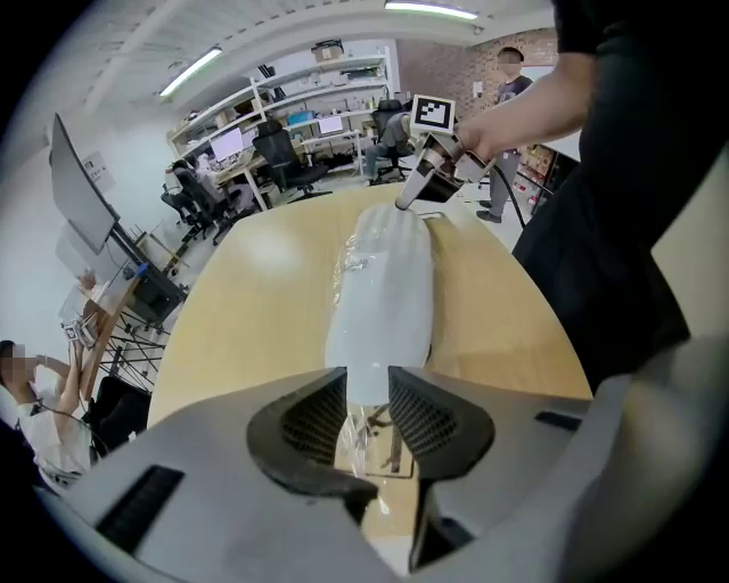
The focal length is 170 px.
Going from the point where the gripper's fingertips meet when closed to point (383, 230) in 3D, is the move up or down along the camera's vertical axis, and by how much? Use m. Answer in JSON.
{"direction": "up", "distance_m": 0.132}

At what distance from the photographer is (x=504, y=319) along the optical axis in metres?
0.17

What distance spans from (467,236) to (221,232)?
301.2 cm

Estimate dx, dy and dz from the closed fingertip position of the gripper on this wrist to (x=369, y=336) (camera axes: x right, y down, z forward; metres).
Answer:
(-0.005, -0.006, 0.045)

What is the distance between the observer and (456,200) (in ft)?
1.13

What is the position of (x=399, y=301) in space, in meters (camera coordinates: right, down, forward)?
(0.033, 0.016, 0.171)

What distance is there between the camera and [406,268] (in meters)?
0.19

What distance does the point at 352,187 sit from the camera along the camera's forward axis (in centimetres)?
234.3

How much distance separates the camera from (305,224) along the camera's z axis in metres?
0.35

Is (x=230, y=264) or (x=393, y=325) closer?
(x=393, y=325)

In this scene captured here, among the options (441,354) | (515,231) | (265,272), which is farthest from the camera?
(515,231)

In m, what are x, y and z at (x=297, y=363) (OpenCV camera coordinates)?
(-0.074, 0.085, 0.170)

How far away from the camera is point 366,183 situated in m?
2.37

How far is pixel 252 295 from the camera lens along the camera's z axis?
0.24 m

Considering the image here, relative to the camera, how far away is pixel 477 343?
15.7cm

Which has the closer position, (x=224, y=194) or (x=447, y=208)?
(x=447, y=208)

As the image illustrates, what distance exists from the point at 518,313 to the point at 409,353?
0.491 ft

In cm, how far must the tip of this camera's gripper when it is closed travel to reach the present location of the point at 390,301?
7.3

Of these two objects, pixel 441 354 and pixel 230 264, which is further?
pixel 230 264

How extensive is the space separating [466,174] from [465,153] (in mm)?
35

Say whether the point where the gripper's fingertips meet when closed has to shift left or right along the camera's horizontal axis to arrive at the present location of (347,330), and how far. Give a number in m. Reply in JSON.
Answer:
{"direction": "left", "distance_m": 0.026}

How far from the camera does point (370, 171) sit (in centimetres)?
201.9

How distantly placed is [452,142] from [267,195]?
276.5 cm

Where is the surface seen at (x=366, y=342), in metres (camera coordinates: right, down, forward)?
(0.000, 0.052, 0.153)

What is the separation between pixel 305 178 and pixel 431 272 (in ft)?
6.54

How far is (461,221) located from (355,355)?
30.4cm

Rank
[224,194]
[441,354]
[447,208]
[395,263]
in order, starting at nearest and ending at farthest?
[441,354] → [395,263] → [447,208] → [224,194]
